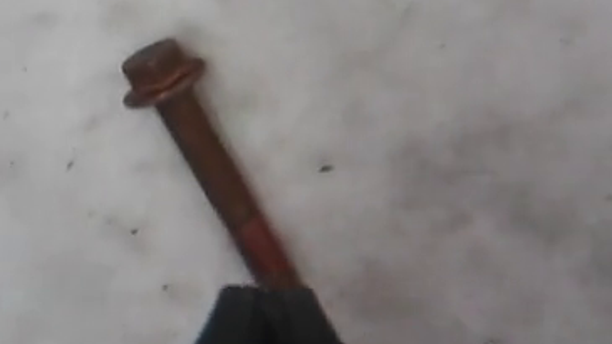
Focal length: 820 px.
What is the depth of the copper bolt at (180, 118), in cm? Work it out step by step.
Real size ≈ 5.5 cm
Opposite edges: (148, 45), (240, 254)
Size in pixels = sqrt((240 - 148)^2 + (254 - 45)^2) = 228 px
Distance = focal length * real size / size in pixels = 820 * 5.5 / 228 = 19.8 cm
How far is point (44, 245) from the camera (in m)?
0.204
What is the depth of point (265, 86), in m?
0.194
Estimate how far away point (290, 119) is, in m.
0.196
